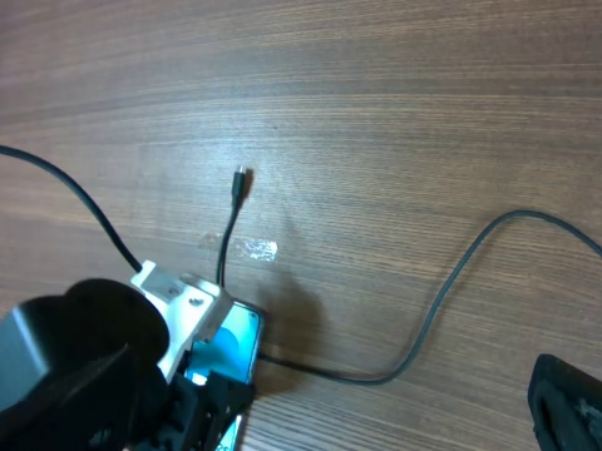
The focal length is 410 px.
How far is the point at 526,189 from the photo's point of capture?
289 millimetres

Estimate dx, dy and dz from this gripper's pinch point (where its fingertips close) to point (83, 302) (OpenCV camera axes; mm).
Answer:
(-108, 1, 102)

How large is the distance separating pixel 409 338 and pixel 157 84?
1.262 feet

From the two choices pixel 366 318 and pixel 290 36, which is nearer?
pixel 366 318

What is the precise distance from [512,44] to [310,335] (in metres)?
0.289

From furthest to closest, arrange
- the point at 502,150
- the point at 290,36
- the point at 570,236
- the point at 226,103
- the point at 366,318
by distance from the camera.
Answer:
the point at 226,103, the point at 290,36, the point at 366,318, the point at 502,150, the point at 570,236

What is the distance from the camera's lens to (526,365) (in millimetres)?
277

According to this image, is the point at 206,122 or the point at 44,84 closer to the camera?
the point at 206,122

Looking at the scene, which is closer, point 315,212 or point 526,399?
point 526,399

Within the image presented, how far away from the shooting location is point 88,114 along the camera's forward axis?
1.706ft

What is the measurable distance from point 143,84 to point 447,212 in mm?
373

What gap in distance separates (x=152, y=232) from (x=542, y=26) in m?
0.409

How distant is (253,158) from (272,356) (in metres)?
0.187

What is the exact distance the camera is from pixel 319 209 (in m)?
0.364

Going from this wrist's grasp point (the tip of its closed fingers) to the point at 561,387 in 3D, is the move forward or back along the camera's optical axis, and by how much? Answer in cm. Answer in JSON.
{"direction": "back", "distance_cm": 1.7}

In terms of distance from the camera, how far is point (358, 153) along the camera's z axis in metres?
0.353

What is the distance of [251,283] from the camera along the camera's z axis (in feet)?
1.268

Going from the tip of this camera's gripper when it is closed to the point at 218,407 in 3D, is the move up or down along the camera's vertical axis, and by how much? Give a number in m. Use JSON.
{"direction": "down", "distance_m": 0.093}

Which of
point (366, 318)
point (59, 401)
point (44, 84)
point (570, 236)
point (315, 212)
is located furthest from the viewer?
point (44, 84)

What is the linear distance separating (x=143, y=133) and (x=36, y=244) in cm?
20.9

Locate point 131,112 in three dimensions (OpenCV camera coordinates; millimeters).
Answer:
(-195, -131, 486)

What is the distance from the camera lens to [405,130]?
33.6cm

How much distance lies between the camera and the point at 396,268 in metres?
0.327

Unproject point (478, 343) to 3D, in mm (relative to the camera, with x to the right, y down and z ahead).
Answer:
(133, 88, 293)

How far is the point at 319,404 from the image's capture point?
1.128ft

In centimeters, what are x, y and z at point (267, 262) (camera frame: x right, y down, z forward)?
(-3.0, 3.4, 38.1)

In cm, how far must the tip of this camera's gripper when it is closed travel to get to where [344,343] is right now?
25.5
